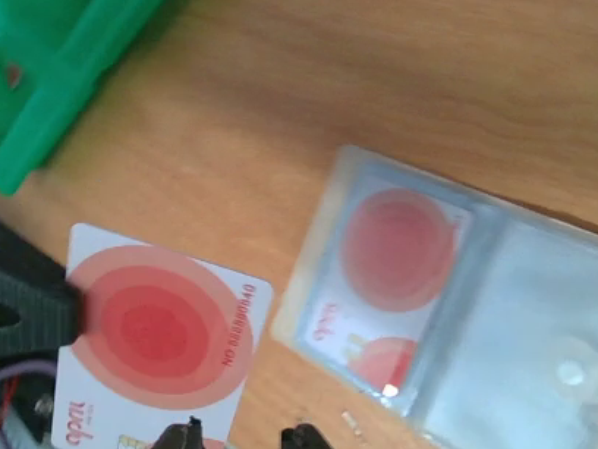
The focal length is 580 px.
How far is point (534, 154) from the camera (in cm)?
22.3
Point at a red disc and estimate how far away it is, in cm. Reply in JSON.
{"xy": [396, 251], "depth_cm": 25.0}
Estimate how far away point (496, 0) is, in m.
0.24
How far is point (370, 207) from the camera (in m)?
0.26
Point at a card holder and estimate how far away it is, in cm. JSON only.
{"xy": [550, 354], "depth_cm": 20.9}
